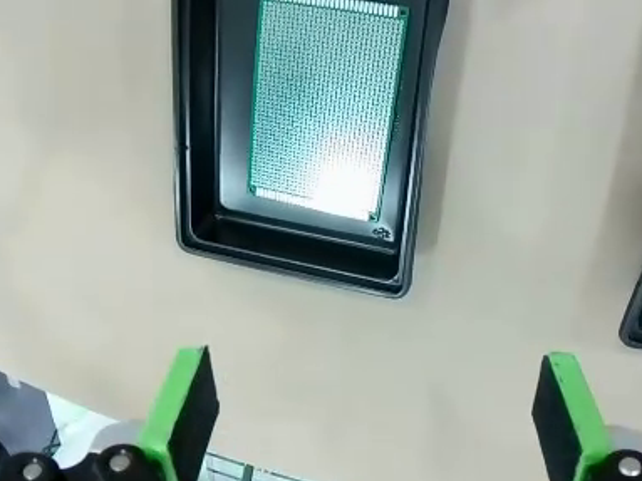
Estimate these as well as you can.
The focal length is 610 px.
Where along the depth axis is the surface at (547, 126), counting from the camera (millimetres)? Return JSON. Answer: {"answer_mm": 285}
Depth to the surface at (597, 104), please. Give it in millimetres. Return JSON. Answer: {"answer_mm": 272}
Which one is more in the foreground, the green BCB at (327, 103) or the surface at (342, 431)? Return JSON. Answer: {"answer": "green BCB at (327, 103)"}
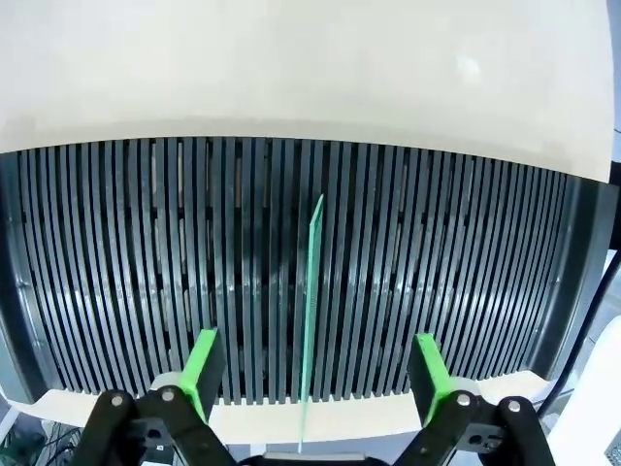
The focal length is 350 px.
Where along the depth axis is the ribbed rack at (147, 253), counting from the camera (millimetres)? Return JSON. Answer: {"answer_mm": 186}
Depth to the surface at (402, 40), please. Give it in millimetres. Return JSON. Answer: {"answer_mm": 192}
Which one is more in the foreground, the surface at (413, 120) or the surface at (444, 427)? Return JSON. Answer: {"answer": "surface at (444, 427)"}
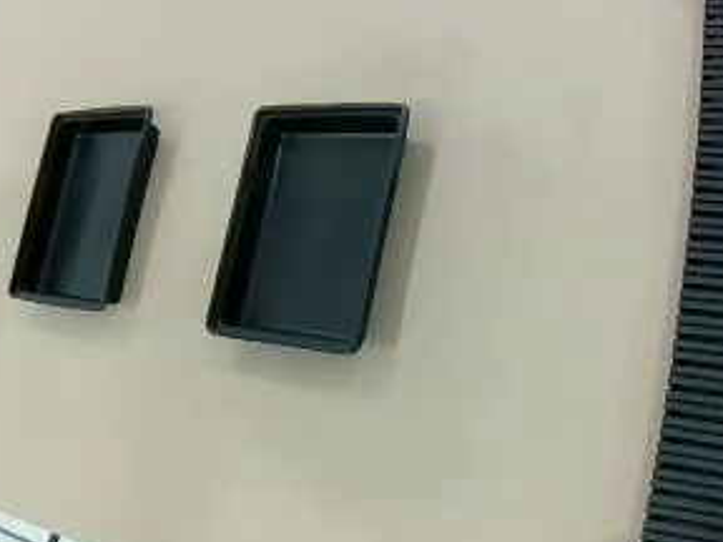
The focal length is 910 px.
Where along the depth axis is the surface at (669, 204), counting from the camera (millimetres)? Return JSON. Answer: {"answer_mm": 575}
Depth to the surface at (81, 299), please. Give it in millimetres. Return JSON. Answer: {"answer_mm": 766}
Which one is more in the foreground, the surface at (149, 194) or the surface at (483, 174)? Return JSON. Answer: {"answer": "surface at (483, 174)"}
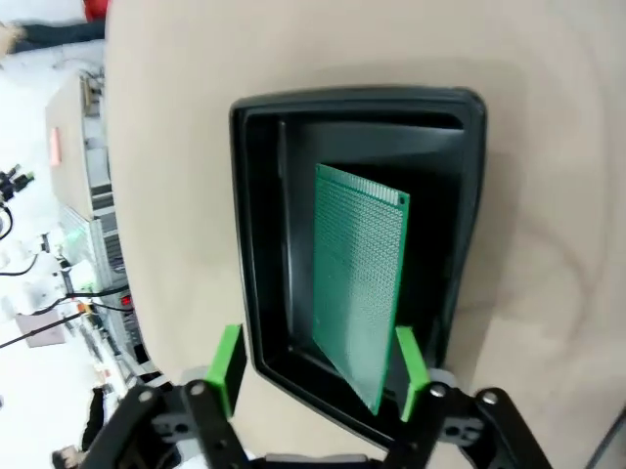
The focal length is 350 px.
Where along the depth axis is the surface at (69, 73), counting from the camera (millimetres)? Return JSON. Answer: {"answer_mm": 2053}
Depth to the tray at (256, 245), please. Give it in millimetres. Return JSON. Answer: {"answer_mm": 214}
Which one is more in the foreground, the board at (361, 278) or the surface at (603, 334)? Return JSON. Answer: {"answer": "surface at (603, 334)"}
